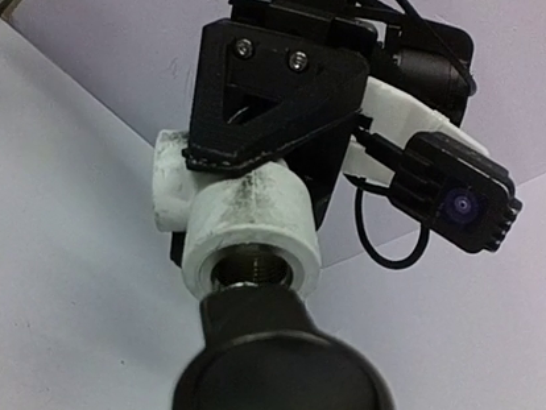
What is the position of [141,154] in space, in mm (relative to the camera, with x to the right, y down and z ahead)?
(-191, -75, 646)

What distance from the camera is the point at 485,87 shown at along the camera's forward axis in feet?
2.088

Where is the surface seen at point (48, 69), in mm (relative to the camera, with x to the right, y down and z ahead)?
(-298, -189, 543)

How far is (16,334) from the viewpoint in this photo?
1.184ft

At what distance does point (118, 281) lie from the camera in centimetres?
50.2

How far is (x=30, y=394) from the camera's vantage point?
345mm

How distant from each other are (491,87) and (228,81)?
23.88 inches

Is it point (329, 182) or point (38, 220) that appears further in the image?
point (38, 220)

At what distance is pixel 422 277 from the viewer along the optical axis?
799 mm

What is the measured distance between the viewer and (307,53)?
0.531 ft

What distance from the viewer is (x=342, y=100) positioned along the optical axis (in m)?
0.157

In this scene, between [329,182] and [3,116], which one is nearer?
[329,182]

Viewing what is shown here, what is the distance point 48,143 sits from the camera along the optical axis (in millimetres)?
497

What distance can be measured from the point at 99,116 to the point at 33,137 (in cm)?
13.2

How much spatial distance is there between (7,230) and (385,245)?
27.59 inches

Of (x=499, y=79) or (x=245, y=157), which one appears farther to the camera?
(x=499, y=79)

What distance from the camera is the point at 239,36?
0.543 feet

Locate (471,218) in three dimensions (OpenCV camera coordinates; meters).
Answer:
(0.080, 0.004, 0.172)

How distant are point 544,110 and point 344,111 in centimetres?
66.8

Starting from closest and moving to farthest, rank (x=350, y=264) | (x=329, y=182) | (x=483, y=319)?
1. (x=329, y=182)
2. (x=483, y=319)
3. (x=350, y=264)

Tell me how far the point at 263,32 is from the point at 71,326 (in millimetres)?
373

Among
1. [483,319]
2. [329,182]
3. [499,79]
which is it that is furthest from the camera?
[483,319]

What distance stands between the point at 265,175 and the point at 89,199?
44.9 cm
